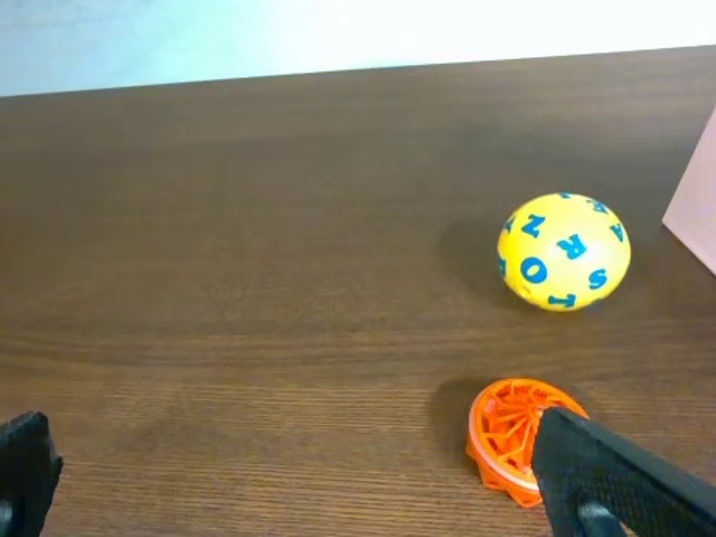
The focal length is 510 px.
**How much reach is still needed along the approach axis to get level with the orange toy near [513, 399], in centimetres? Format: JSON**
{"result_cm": 10.6}

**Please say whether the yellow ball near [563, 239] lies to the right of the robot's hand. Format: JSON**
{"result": true}

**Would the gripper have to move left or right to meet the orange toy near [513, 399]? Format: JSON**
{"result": "right"}

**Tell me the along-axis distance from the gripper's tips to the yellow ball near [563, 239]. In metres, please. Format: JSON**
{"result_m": 0.162}

